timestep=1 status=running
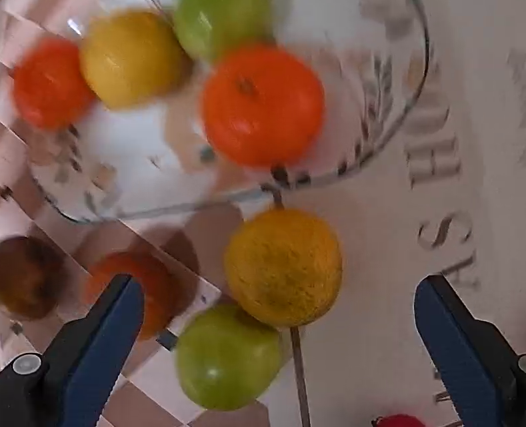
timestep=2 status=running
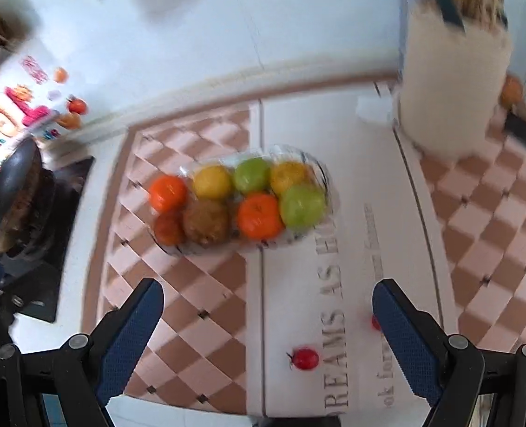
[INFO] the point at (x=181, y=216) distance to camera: 39 centimeters
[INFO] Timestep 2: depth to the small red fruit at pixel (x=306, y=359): 29 centimeters
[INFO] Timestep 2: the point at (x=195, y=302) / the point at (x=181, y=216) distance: 12 centimeters
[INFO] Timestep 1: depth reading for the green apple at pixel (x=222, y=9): 19 centimeters
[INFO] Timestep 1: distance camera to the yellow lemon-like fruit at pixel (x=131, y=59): 20 centimeters
